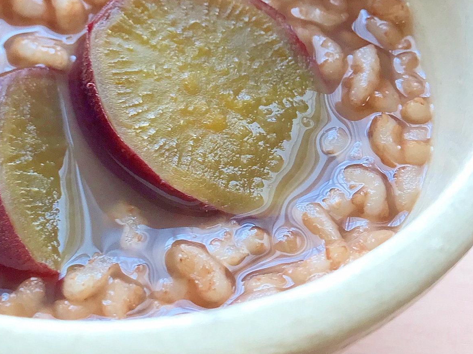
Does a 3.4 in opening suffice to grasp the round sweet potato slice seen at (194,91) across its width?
yes
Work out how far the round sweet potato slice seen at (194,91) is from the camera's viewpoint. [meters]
0.195 m
